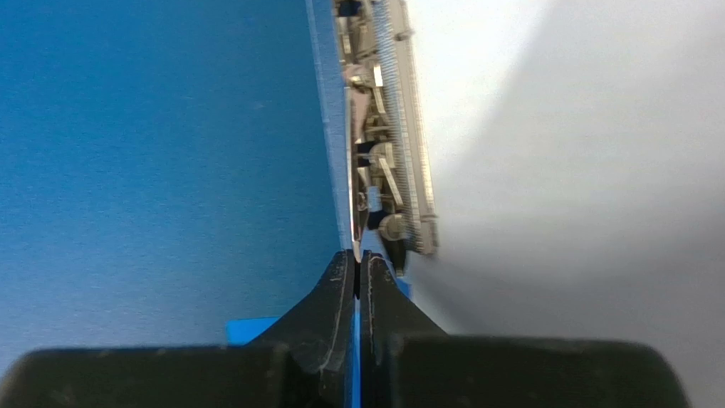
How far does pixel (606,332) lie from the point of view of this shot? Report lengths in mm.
Maybe 86 millimeters.
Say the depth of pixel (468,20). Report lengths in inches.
Roughly 3.9 inches.
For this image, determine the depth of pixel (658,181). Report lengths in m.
Pixel (658,181) sits about 0.073 meters away.
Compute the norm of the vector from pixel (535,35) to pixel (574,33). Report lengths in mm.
roughly 8 millimeters
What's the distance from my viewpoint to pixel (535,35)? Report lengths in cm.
Maybe 8.5 centimeters.
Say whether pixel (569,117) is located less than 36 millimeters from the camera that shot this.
No
